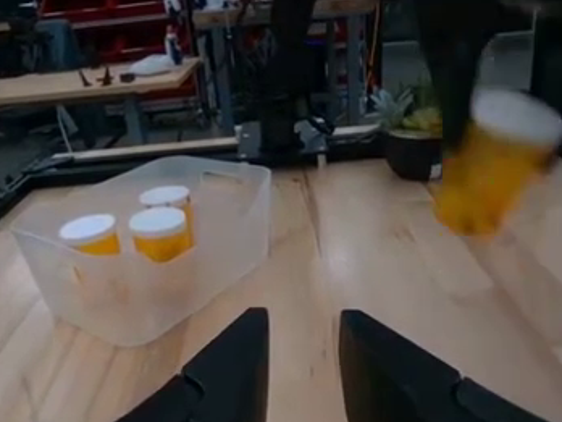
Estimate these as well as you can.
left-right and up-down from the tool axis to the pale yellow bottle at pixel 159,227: Left 96 millimetres; down 71 millimetres.
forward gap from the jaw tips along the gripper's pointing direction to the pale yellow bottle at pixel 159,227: 298 millimetres.
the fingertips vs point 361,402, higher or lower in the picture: Higher.
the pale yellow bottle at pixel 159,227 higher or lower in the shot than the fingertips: Higher.
